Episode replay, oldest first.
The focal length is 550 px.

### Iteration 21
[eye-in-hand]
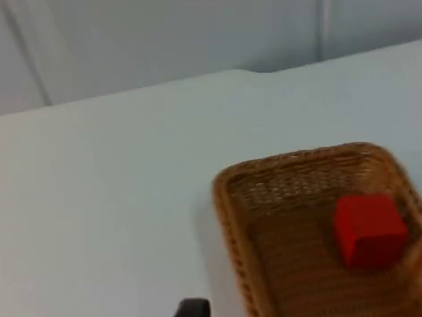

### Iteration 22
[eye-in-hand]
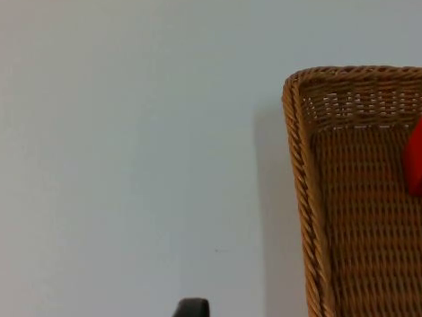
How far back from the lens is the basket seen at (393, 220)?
18.6 in
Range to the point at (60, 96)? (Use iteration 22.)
24.0 in
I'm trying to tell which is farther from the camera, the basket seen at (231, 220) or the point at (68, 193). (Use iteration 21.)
the point at (68, 193)
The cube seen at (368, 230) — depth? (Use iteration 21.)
19.3 in
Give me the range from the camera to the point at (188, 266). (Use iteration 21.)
22.0 in
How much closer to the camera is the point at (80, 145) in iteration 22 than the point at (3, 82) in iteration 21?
7.4 in
